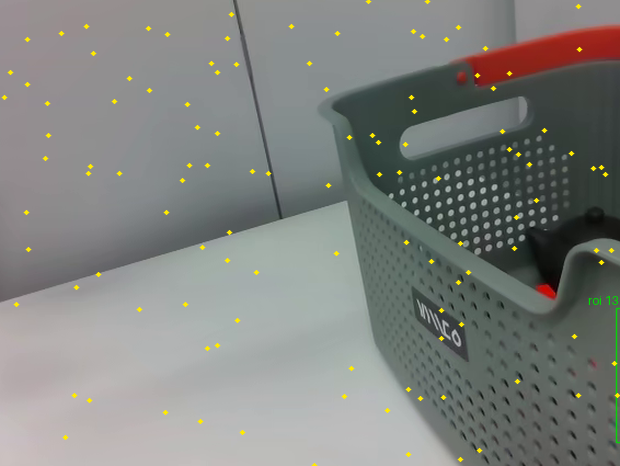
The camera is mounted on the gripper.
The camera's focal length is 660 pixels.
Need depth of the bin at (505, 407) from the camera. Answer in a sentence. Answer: The camera is 12 in from the bin at (505, 407).
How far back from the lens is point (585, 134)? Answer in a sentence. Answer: Point (585, 134) sits about 21 in away.
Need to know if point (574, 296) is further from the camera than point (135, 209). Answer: Nope.
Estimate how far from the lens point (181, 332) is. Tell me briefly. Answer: About 23 in from the camera.
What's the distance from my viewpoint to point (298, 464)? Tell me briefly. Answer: 16 in from the camera.
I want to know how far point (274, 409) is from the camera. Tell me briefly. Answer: 18 in or so.
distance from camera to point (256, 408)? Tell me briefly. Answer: Depth: 19 in.
